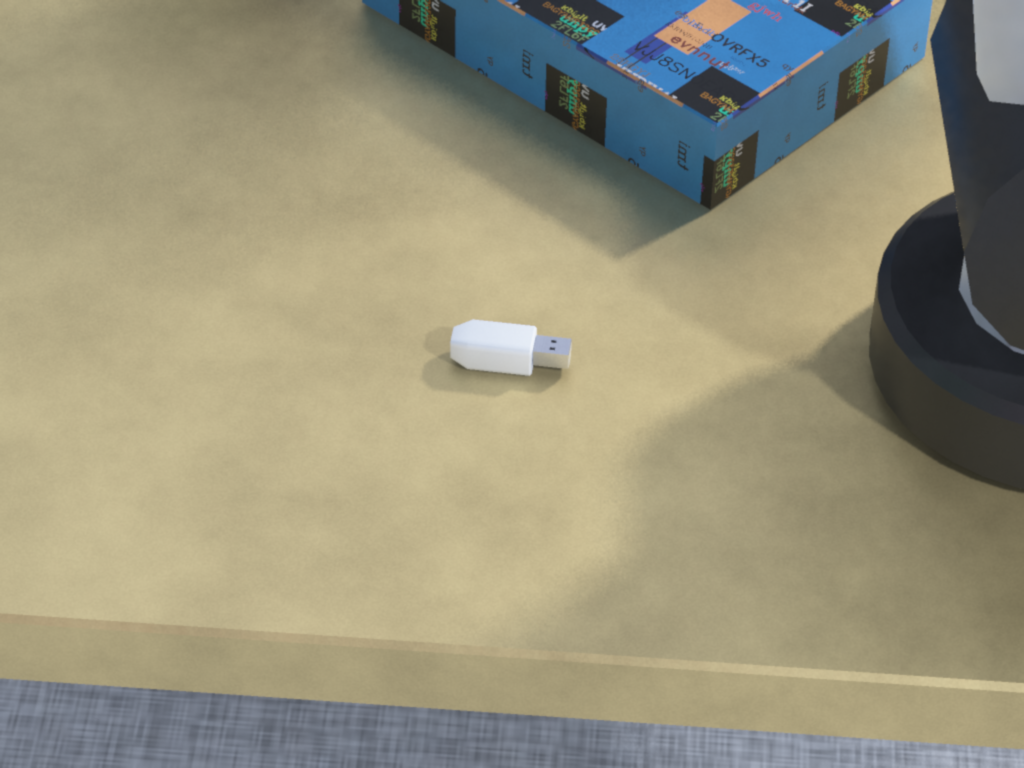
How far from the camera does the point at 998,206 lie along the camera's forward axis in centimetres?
89.6

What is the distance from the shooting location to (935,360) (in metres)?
0.963

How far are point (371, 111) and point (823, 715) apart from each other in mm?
304

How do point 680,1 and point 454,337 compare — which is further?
point 680,1

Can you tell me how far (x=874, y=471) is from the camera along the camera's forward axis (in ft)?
3.202

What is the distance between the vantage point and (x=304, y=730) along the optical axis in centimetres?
200.6

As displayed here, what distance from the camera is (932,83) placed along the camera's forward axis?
112.2 cm

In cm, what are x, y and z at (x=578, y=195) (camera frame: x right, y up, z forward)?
(2.3, 6.6, 107.2)

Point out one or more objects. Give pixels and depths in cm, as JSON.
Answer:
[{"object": "plug", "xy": [507, 348], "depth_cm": 99.7}]

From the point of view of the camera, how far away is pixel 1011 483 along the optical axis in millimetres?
966

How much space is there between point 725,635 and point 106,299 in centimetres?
25.0

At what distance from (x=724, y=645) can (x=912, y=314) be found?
13.3cm

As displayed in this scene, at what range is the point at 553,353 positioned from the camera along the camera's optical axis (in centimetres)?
99.9

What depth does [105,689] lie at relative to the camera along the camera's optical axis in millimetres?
2029

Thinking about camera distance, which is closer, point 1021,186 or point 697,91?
point 1021,186

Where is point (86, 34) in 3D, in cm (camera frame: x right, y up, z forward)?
(-15.8, 13.0, 113.4)

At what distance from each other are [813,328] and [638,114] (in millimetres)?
104
